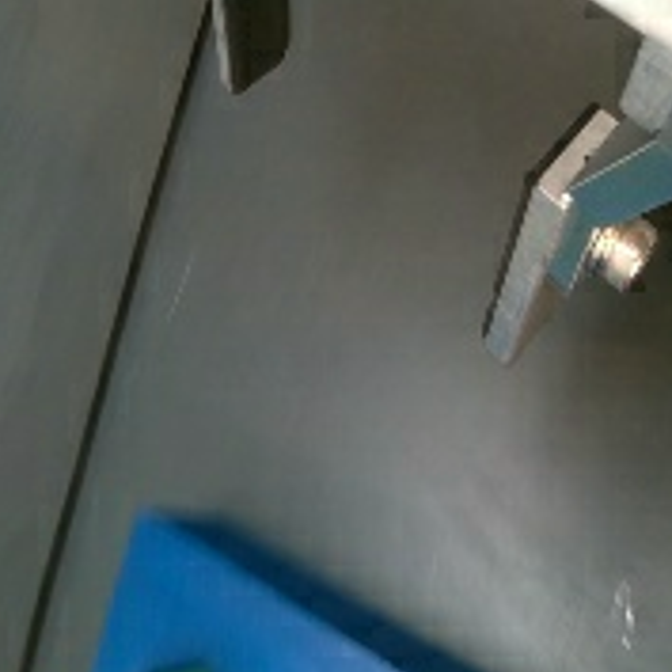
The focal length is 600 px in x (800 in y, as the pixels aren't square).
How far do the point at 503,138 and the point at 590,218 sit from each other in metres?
0.145

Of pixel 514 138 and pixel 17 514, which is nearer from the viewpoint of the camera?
pixel 514 138

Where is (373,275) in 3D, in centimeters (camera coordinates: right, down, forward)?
(1.6, -1.9, 24.9)

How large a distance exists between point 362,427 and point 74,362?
0.140 m

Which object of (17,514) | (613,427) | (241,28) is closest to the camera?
(241,28)

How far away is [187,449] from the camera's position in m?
0.266

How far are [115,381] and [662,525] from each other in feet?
0.767

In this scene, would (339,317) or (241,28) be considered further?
(339,317)

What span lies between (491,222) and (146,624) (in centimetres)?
16.8

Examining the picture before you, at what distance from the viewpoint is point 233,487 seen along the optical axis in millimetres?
255

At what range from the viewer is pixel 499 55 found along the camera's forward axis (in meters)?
0.246

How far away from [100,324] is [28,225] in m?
0.046

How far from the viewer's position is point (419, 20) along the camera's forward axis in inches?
10.35

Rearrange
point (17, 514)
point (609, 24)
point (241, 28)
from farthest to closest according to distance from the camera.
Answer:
point (17, 514) > point (609, 24) > point (241, 28)

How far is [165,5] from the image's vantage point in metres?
0.293

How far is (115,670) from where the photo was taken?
0.203 m

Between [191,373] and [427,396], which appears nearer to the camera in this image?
[427,396]

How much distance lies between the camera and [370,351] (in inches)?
9.59

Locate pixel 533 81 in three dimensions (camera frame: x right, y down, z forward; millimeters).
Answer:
(80, -78, 239)

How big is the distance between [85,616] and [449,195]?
213 millimetres

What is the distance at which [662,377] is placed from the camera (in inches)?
8.03

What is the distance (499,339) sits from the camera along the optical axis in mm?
131

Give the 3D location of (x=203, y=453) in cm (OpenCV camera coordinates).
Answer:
(-5.8, 3.9, 26.3)
